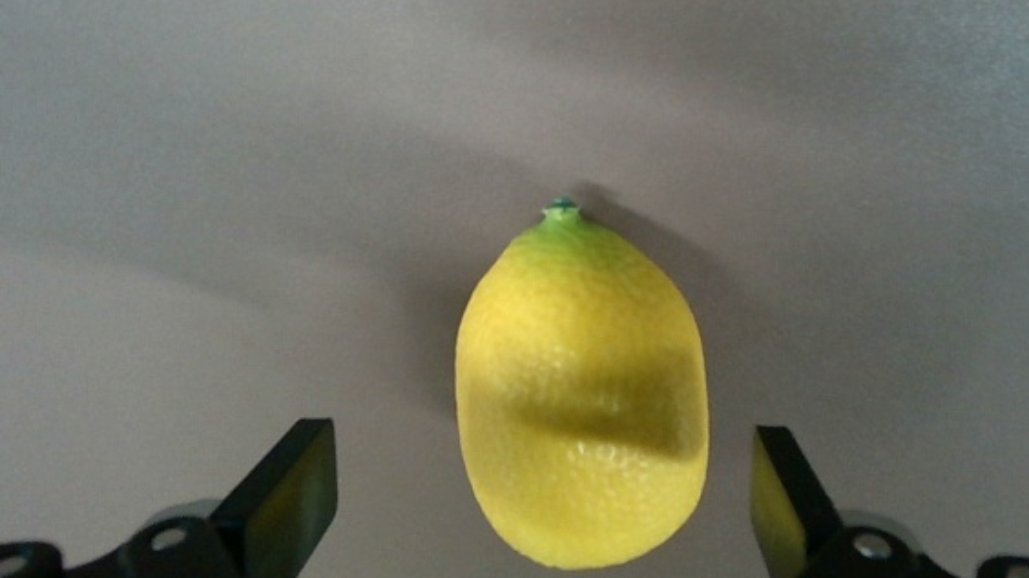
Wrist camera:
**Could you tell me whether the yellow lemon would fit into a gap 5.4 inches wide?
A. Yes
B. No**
A

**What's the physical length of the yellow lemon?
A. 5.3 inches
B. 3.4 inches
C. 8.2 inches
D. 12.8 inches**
B

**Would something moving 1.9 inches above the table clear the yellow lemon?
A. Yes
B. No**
B

